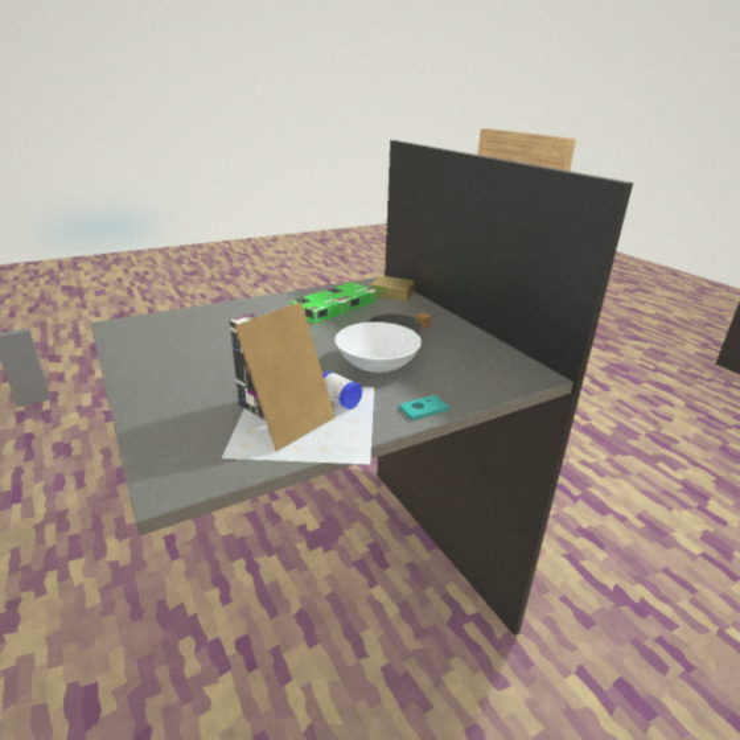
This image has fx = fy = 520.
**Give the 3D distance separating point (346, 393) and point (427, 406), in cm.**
16.1 centimetres.

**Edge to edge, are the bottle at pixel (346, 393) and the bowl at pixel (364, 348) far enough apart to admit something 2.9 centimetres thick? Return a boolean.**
True

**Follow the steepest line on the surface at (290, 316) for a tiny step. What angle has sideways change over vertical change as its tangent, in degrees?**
22 degrees.

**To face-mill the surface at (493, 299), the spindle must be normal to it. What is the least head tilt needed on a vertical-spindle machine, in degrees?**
90 degrees.

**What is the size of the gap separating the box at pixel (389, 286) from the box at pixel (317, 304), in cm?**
2.1 centimetres.

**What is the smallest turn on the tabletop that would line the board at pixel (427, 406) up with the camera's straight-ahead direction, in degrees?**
62 degrees.

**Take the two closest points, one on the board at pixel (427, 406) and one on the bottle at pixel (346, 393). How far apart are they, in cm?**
7.4 centimetres.

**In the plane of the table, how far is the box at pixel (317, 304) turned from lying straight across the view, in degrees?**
46 degrees.

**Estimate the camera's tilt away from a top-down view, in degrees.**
61 degrees.

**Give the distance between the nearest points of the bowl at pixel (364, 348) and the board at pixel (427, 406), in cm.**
10.2 centimetres.

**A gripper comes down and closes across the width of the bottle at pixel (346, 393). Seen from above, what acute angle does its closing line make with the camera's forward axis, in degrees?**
40 degrees.

